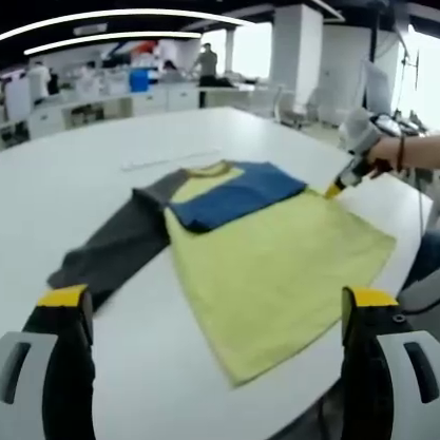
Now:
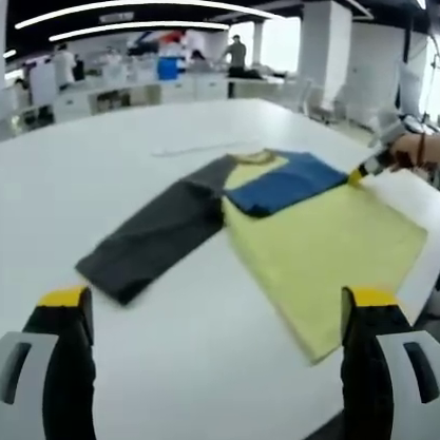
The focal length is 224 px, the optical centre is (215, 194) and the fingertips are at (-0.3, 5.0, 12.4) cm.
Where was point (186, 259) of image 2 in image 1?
[141, 271]
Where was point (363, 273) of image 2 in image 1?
[316, 286]
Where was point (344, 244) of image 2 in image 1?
[297, 255]
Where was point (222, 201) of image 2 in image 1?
[165, 216]
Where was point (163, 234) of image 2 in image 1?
[120, 247]
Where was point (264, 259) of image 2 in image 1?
[198, 276]
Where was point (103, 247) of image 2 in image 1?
[67, 262]
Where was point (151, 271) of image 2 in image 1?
[111, 283]
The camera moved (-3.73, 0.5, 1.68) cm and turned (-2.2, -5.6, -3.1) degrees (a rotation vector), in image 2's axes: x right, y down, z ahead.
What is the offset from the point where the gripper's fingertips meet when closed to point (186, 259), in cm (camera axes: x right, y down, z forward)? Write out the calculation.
Same point in image 1: (141, 271)
Lens distortion: too large to triangulate
Depth ≈ 27.4 cm
Right of the camera ≈ -3.7 cm
Down from the camera ≈ 8.1 cm
From the fingertips = (right, down, depth) - fingertips = (-3.7, 8.1, 27.4) - (-0.3, 5.0, 12.4) = (-3.4, 3.1, 15.0) cm
If I closed now, would that point be between the fingertips? no
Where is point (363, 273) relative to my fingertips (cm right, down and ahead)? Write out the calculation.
Same point in image 1: (316, 286)
Lens distortion: too large to triangulate
Depth ≈ 24.6 cm
Right of the camera ≈ 20.5 cm
Down from the camera ≈ 10.9 cm
From the fingertips = (right, down, depth) - fingertips = (20.5, 10.9, 24.6) - (-0.3, 5.0, 12.4) = (20.8, 5.9, 12.2) cm
If I closed now, would that point be between the fingertips? no
